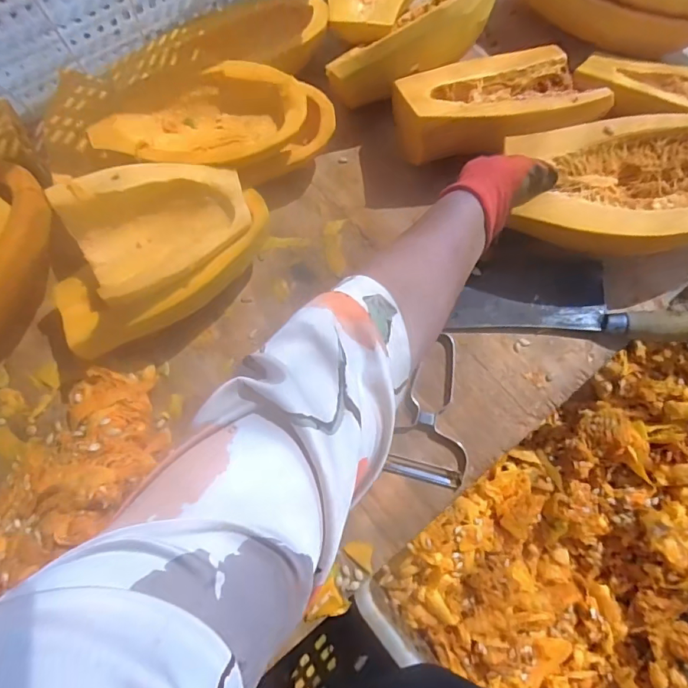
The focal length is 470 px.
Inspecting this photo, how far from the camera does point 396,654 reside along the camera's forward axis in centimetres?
41.6

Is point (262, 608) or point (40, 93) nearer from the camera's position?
point (262, 608)

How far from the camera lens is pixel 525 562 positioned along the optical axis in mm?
594

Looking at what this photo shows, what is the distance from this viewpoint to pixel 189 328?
0.507 metres

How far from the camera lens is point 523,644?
0.540 metres

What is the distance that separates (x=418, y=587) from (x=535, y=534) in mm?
164

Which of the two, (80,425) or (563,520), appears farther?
(563,520)

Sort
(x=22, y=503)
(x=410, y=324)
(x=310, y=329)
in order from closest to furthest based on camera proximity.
(x=310, y=329)
(x=410, y=324)
(x=22, y=503)

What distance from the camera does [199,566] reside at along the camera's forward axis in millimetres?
147

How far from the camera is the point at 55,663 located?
0.111 metres

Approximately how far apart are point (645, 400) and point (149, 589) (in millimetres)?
601

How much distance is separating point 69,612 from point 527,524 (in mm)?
561

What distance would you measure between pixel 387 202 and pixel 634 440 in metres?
0.415

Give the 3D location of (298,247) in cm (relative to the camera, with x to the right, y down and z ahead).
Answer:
(-5.2, -11.0, 53.6)

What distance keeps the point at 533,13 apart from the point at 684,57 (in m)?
0.193

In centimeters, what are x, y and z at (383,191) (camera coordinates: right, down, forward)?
(4.9, -19.1, 58.6)

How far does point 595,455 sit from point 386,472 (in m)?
0.293

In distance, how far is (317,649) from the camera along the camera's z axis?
656 millimetres

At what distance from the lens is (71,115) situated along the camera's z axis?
20.53 inches

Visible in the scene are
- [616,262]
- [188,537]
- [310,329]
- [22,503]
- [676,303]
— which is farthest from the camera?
[676,303]

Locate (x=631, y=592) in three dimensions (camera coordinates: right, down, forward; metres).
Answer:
(0.342, 0.296, 0.558)

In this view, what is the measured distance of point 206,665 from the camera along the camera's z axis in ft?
0.440

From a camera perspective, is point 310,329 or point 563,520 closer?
point 310,329
